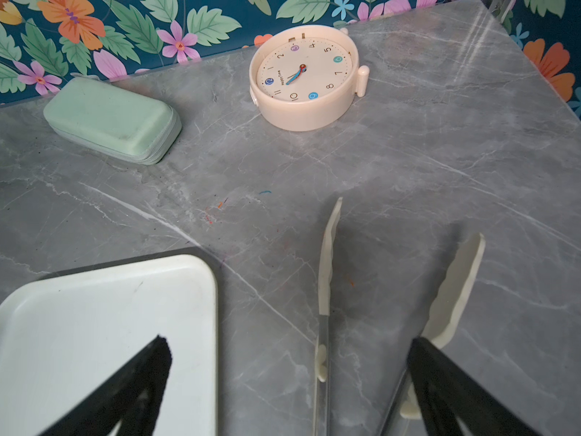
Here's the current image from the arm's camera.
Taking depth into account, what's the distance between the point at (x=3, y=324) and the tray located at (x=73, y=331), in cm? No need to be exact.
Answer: about 8 cm
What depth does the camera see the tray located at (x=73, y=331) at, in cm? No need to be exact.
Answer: about 22 cm
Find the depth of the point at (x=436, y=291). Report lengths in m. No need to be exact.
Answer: about 0.20 m
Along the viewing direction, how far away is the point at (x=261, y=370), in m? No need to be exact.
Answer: about 0.19 m
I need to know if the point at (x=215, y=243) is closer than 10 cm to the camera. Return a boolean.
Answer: false
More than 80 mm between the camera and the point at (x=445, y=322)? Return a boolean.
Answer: true
